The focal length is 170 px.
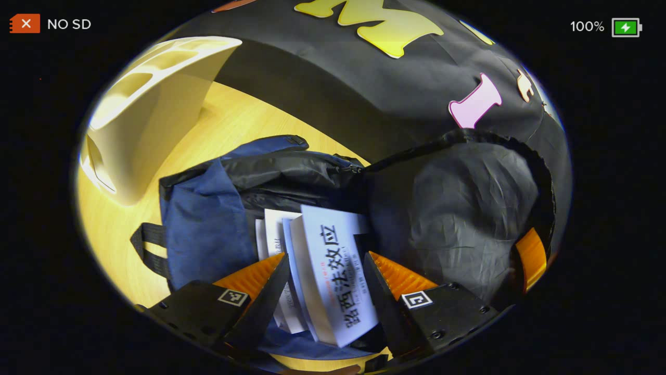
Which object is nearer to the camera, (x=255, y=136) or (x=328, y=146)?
(x=255, y=136)

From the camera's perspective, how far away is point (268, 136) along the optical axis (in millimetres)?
322

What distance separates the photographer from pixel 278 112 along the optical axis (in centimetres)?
37.7

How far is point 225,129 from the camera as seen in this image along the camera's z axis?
250mm

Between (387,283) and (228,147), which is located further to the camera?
(228,147)

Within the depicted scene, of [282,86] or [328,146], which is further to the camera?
[328,146]

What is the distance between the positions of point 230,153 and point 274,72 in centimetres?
25.4

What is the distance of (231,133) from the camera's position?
257mm

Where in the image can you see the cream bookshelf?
(145, 104)

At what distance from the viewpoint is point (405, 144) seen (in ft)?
1.552

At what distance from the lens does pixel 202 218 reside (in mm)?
135

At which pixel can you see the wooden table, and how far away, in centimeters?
(223,120), 25.6 centimeters

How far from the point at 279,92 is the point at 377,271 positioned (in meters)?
0.440

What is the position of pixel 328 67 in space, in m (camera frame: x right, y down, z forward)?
(-0.008, -0.323, 0.283)

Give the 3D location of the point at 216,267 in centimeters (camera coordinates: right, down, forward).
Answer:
(-12.1, 9.3, 12.2)

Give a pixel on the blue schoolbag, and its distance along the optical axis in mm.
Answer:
(203,224), 133 mm

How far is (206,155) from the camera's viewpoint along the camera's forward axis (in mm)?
201

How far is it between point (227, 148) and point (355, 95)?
12.86 inches

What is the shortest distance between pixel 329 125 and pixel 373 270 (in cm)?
41.8

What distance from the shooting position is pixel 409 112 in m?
0.381
